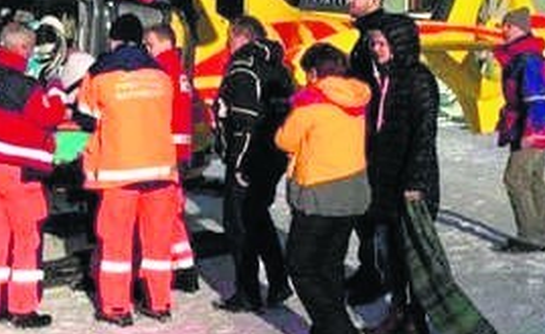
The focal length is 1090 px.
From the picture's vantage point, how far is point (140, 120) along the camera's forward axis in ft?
20.1

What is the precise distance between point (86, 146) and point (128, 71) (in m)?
0.60

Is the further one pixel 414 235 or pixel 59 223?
pixel 59 223

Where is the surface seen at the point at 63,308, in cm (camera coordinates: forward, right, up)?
(658, -126, -86)

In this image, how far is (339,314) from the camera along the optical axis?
5.62 m

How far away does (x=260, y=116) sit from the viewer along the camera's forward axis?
21.4ft

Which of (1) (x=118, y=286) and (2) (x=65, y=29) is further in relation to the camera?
(2) (x=65, y=29)

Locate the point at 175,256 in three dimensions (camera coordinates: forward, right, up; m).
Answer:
(6.89, -0.61, -0.56)

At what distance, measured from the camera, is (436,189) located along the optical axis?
5.99 meters

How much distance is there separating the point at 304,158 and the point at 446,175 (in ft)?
25.9

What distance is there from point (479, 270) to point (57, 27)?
3423 millimetres

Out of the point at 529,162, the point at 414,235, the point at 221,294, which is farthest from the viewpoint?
the point at 529,162

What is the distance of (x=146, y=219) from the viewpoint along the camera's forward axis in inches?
249

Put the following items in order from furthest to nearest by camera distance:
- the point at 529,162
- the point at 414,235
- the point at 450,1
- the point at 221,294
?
1. the point at 450,1
2. the point at 529,162
3. the point at 221,294
4. the point at 414,235

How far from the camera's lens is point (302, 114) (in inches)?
214

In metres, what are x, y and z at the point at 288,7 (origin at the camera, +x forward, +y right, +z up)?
(9.12, 0.13, 1.33)

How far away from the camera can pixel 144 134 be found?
6140mm

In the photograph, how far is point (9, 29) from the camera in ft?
19.7

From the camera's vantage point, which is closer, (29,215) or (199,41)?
(29,215)

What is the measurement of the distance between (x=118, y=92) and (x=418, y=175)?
1705 mm

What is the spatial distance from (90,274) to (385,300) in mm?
1886

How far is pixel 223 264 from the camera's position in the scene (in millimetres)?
8027

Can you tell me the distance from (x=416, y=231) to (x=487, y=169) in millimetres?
8202
